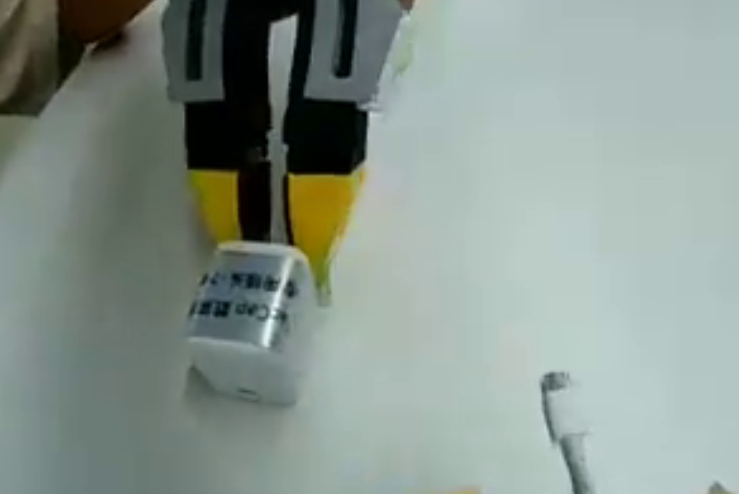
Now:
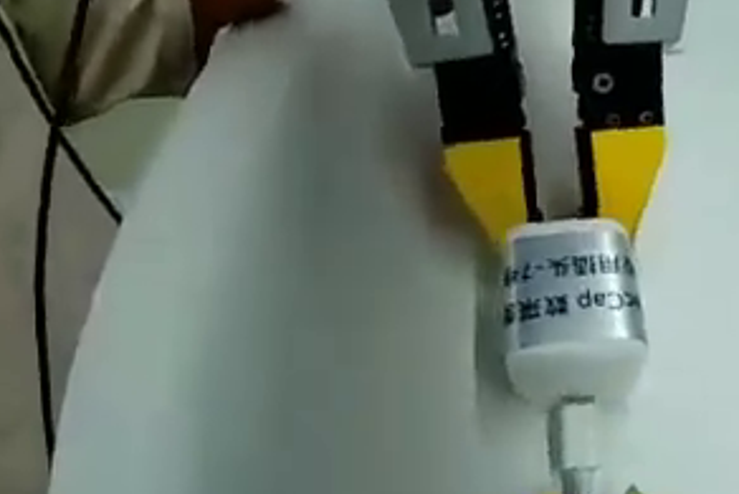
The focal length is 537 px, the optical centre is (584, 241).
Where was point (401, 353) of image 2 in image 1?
[153, 356]
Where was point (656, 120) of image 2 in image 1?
[353, 166]
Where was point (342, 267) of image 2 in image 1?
[124, 279]
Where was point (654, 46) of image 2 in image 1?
[347, 105]
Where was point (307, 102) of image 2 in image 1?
[128, 130]
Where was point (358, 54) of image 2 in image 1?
hidden
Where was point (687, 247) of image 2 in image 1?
[402, 285]
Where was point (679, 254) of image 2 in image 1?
[394, 291]
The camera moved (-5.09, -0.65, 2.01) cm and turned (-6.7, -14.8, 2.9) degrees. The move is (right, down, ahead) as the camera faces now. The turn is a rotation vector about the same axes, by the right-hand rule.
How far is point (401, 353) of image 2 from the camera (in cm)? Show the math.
Match in image 1: (153, 356)
Lens distortion: too large to triangulate
Estimated depth: about 15.7 cm
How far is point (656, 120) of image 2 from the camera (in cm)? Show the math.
Match in image 1: (353, 166)
Lens distortion: too large to triangulate
Estimated depth: about 13.9 cm
